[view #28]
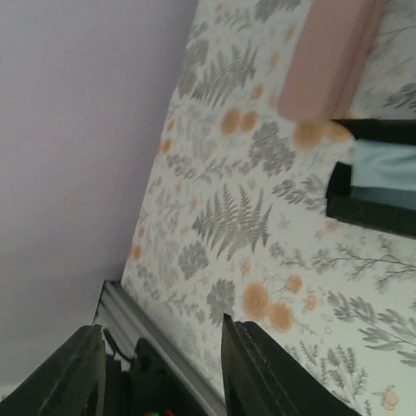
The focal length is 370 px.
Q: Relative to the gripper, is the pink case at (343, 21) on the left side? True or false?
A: false
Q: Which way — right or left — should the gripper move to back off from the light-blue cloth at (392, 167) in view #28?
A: left
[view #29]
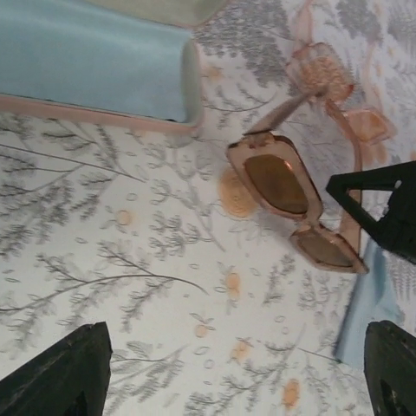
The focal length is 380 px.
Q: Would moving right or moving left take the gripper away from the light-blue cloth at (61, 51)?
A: right
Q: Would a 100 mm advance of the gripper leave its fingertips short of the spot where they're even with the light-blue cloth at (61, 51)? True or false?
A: true
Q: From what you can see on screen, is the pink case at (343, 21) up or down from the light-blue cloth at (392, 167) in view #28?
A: up
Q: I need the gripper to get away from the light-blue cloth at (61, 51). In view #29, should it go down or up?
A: down
